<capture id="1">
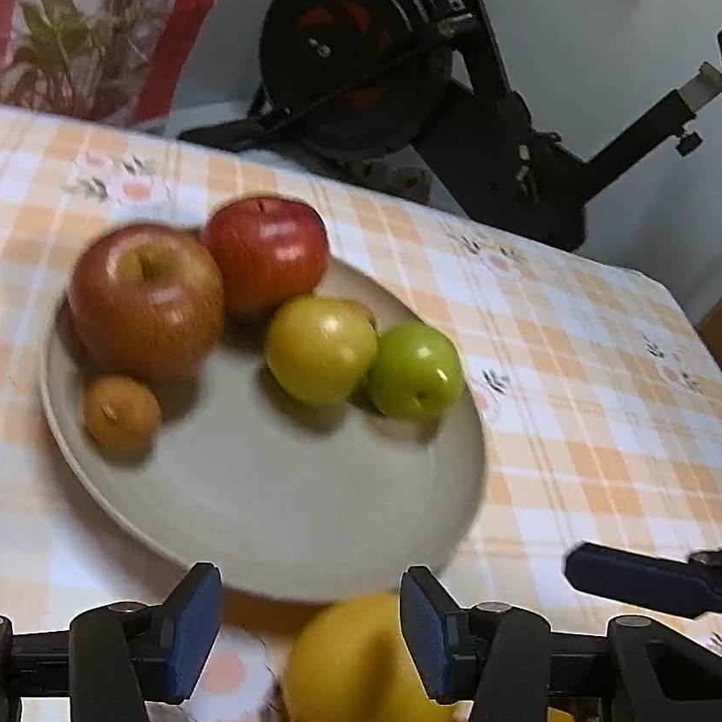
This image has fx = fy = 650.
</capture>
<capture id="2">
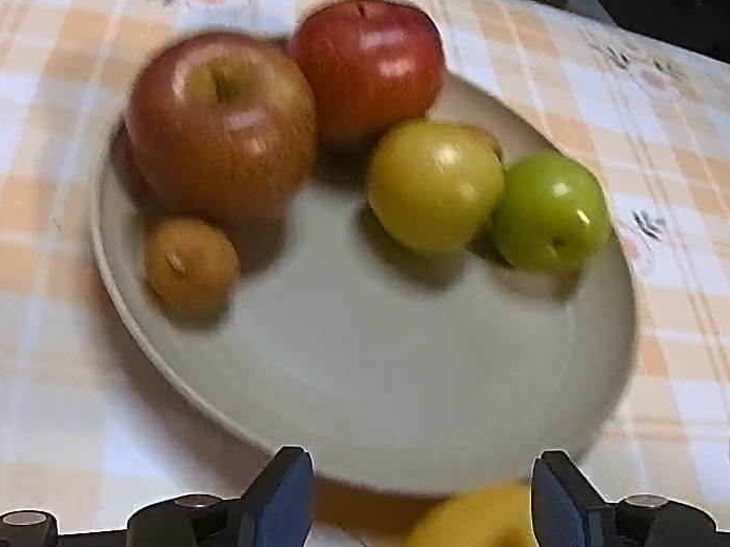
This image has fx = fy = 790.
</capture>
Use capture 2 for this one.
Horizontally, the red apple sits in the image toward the left.
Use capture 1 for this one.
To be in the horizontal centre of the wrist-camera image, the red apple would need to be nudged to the right.
